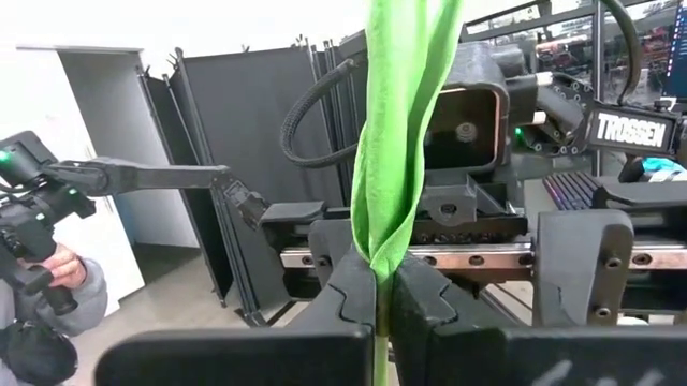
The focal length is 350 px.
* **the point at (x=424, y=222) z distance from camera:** 0.158 m
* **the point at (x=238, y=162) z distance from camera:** 2.177 m
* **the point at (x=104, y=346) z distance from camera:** 2.371 m
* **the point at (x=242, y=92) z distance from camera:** 2.159 m
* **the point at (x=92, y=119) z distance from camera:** 3.142 m
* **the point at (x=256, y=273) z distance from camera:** 2.384 m
